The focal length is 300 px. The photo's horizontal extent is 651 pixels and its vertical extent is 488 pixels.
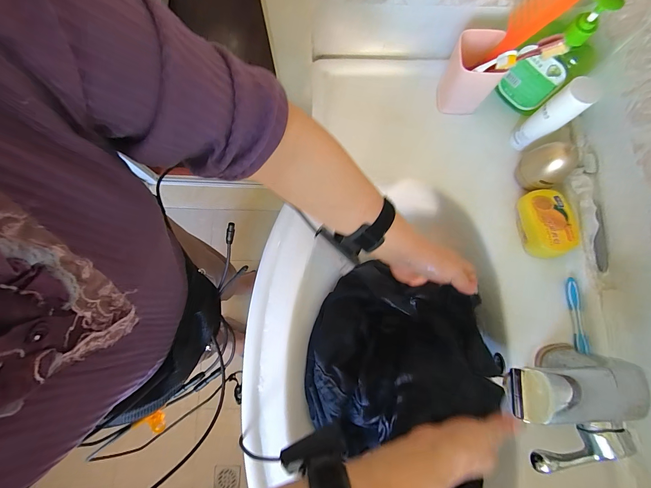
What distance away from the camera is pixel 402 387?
37.7cm

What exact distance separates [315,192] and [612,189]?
417 millimetres

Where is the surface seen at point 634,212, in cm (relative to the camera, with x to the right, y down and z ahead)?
(39.8, -4.1, 39.1)

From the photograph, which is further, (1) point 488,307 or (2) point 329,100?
(2) point 329,100

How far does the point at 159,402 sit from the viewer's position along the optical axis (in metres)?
0.430

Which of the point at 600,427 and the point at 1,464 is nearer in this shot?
the point at 1,464

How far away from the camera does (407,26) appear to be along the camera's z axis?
0.480m

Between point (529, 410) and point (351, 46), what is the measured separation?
21.86 inches

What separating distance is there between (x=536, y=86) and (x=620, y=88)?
0.097 meters

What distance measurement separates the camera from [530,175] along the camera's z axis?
0.454 metres

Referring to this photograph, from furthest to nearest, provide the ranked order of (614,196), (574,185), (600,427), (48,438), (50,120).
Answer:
1. (574,185)
2. (614,196)
3. (600,427)
4. (48,438)
5. (50,120)

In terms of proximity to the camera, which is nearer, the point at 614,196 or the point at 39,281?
the point at 39,281

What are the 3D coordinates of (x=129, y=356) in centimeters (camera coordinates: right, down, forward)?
(-19.1, 11.0, 29.6)

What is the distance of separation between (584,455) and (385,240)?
0.327 metres

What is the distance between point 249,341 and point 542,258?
0.451 meters

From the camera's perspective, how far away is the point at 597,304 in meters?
0.423

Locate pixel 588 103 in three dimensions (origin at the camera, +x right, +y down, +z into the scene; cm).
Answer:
(33.5, -17.9, 38.6)

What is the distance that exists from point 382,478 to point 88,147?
13.58 inches

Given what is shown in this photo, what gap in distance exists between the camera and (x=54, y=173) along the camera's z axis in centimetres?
16.9

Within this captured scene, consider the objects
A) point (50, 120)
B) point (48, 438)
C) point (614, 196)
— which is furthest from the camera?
point (614, 196)

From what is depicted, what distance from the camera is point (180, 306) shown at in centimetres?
42.0

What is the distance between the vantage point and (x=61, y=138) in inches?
6.73

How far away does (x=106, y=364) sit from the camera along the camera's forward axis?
26.0 cm
